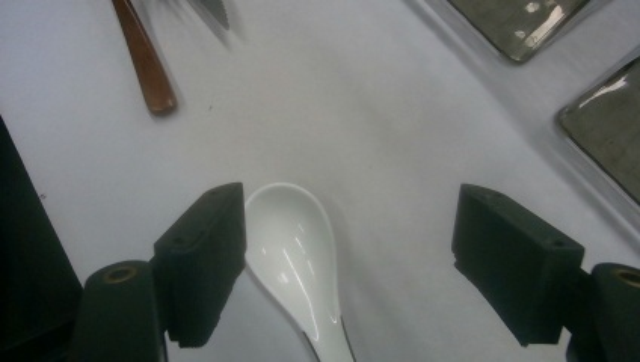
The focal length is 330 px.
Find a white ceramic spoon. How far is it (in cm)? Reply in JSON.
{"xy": [290, 257], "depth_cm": 15.3}
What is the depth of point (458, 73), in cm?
20.0
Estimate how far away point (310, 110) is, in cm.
18.9
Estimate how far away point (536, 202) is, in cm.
17.9
